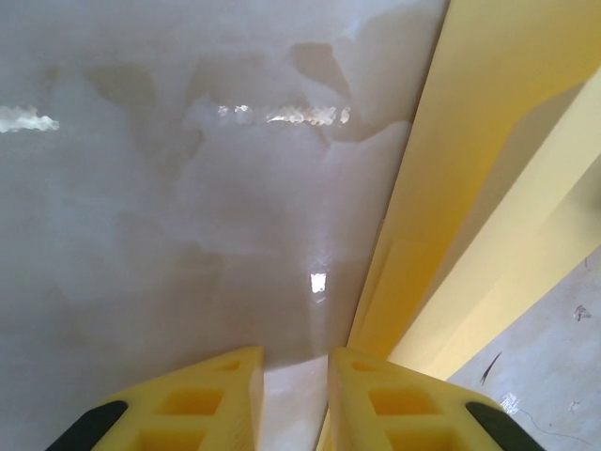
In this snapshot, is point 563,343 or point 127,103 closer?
point 127,103

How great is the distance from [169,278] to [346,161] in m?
0.046

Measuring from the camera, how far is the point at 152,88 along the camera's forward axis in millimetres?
65

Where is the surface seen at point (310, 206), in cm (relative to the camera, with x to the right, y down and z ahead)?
(0.4, -0.5, 8.4)

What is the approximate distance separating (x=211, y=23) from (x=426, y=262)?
7.0cm

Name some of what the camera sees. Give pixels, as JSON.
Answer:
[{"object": "yellow paper", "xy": [488, 189]}]

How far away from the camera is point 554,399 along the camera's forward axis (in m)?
0.157

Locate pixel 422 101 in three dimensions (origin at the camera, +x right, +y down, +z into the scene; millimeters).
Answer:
(29, -29, 84)

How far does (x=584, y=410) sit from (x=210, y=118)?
0.210 meters

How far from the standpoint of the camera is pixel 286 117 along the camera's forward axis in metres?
0.076

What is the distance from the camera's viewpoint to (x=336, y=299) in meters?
0.096

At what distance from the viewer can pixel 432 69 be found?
8.2 centimetres

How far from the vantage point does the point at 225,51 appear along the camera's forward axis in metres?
0.068

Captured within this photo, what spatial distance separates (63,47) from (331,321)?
3.20 inches

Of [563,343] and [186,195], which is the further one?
[563,343]

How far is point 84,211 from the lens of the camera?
0.068 meters

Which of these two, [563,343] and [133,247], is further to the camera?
[563,343]

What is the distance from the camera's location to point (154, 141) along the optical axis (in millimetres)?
68
